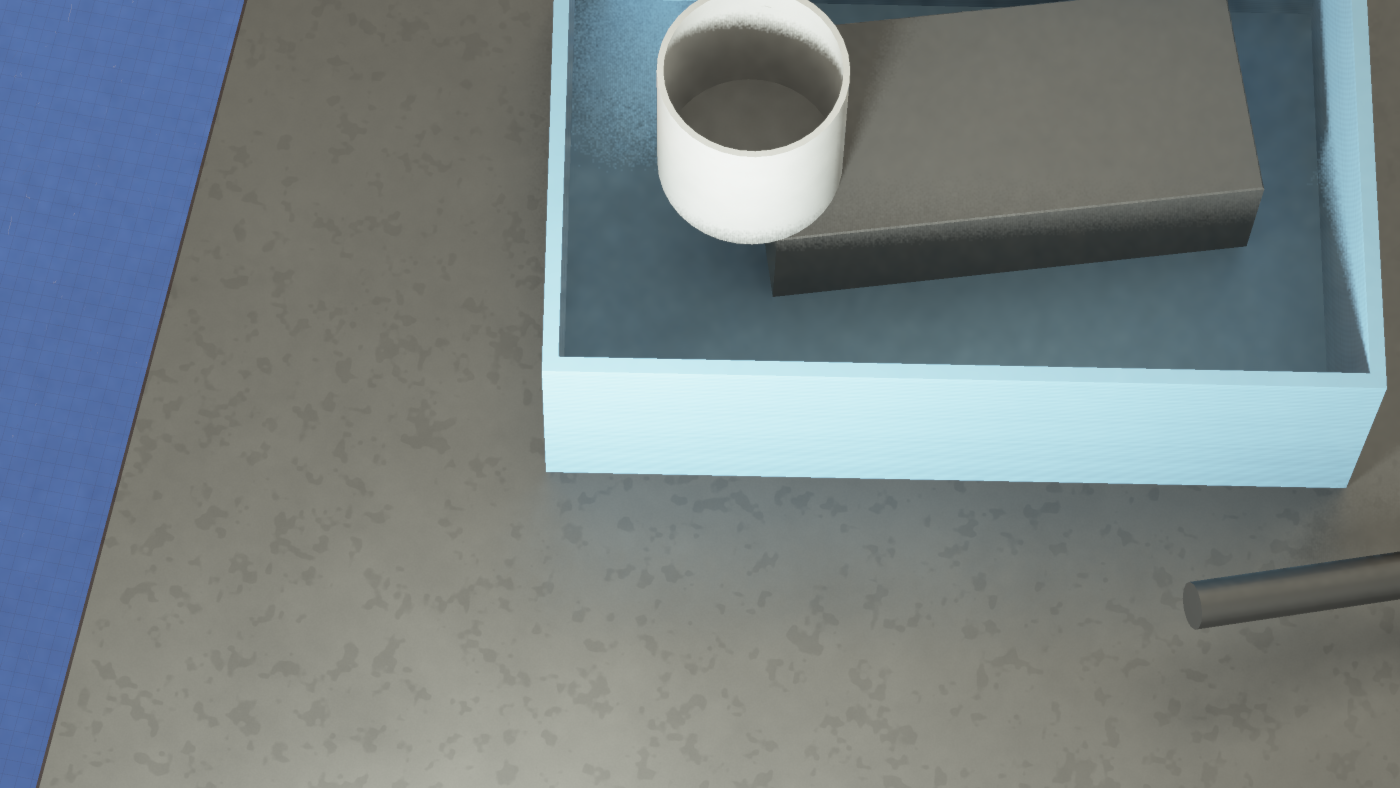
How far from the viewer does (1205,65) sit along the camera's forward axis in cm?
208.0

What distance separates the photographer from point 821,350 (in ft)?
6.855

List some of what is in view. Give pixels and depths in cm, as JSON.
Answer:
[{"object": "box", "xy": [1032, 144], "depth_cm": 206.2}]

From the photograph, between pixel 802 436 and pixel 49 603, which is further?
pixel 49 603

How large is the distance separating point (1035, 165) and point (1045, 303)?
0.078 metres

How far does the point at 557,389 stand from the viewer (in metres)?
1.974

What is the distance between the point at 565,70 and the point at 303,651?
296 mm

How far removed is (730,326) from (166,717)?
1.077 ft

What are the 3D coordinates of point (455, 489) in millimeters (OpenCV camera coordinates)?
(-116, 45, 2061)

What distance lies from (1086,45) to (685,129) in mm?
233

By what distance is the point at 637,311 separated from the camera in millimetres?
2096

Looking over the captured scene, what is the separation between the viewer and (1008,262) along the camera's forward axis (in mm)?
2097

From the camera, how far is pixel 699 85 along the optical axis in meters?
2.057

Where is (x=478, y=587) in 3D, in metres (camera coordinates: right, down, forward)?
(-0.104, 0.091, 2.042)

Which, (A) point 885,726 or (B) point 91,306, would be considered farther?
(B) point 91,306

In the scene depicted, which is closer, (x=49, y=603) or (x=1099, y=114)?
(x=1099, y=114)

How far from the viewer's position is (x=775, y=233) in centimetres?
203.2

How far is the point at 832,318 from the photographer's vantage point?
209.6 cm
